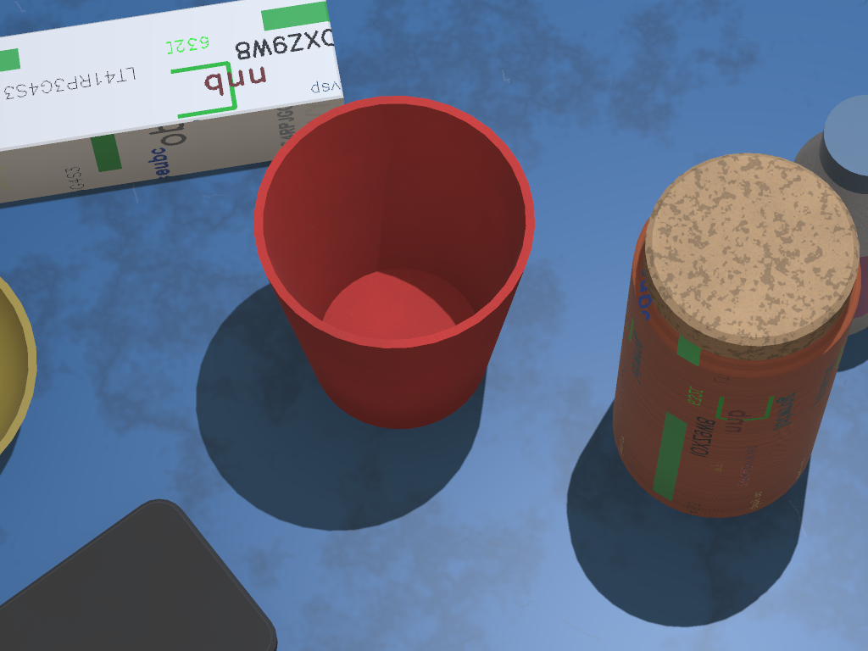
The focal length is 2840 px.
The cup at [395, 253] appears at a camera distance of forty inches.
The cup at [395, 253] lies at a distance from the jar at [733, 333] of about eight inches.
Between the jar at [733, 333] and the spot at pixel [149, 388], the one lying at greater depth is the spot at pixel [149, 388].
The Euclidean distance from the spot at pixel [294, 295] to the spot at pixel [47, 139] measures four inches.
